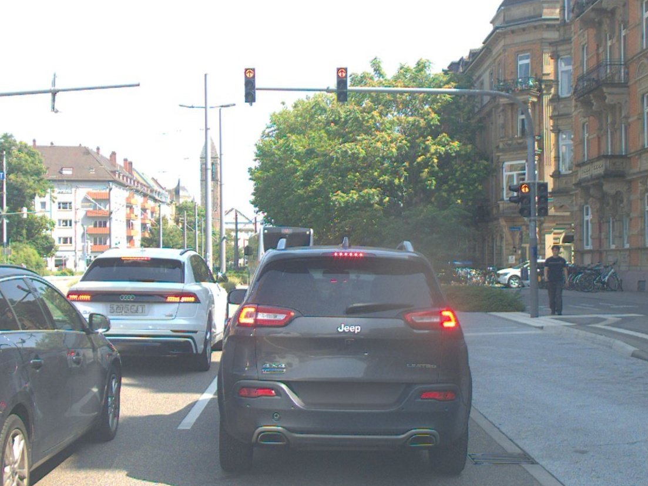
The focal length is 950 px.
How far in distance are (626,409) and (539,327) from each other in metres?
10.1

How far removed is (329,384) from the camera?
20.8 ft

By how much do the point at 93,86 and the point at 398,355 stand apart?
18.4 meters

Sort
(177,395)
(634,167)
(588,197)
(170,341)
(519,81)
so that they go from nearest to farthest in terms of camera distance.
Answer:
(177,395) → (170,341) → (634,167) → (588,197) → (519,81)

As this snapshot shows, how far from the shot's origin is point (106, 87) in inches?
913

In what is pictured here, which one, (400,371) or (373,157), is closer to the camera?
(400,371)

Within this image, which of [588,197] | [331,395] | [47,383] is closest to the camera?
[47,383]

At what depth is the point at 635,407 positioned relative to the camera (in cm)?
959

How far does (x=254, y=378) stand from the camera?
247 inches

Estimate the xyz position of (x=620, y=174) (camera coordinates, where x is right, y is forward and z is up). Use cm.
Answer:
(1225, 3926, 270)

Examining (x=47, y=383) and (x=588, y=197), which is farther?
(x=588, y=197)

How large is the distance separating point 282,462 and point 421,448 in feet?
3.25

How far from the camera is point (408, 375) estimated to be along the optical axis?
6299 mm

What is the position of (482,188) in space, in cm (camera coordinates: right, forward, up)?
(1199, 7185, 390)

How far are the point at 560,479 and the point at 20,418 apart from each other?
3.84 metres

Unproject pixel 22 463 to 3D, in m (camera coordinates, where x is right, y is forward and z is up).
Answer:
(-1.70, 5.31, -1.18)

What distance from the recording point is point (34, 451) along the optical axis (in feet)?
18.7

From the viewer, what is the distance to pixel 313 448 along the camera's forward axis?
6488mm

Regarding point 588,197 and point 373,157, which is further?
point 373,157

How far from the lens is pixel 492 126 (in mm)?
68958

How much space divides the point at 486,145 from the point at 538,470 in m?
64.6

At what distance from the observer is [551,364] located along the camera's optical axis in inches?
532

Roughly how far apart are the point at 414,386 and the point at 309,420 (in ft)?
2.37
